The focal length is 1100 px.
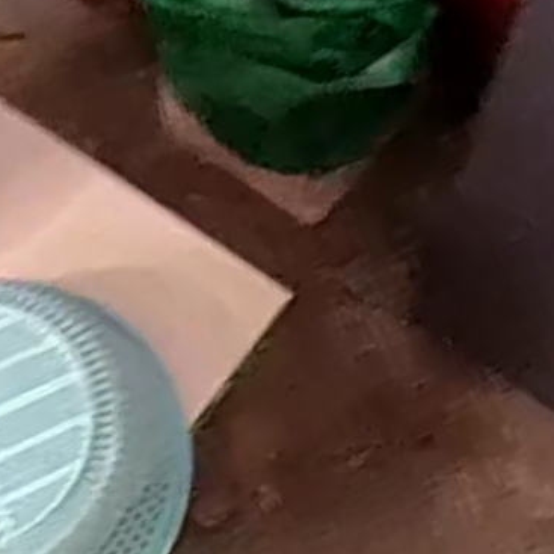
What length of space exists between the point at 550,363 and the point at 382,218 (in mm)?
285

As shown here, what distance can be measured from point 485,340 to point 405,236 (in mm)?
177

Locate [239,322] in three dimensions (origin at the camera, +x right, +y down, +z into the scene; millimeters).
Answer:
(-29, 34, 839)

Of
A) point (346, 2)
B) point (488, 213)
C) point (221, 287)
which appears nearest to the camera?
point (221, 287)

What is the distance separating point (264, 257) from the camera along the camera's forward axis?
145.4cm

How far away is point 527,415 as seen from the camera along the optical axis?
1369mm

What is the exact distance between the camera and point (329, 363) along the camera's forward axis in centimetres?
139.5

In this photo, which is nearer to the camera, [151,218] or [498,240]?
[151,218]

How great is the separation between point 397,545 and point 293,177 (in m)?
0.476

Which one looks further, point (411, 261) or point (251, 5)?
point (411, 261)

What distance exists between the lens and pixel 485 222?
1406mm

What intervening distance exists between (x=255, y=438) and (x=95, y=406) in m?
0.676

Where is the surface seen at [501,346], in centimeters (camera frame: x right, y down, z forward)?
(29.3, 9.1, 145.4)

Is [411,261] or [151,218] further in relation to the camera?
[411,261]

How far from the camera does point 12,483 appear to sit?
682 millimetres

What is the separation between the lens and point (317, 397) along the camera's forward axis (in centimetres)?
138.5

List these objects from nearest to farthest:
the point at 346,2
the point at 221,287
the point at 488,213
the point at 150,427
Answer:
the point at 150,427
the point at 221,287
the point at 346,2
the point at 488,213

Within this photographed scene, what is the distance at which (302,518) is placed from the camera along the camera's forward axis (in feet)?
4.398

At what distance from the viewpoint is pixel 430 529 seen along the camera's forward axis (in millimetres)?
1339

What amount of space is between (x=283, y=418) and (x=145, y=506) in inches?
25.43

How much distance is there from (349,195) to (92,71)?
381 mm

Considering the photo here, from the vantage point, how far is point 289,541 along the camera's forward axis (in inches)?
52.34

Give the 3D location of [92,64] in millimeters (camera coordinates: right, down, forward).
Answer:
(-246, -284, 1458)
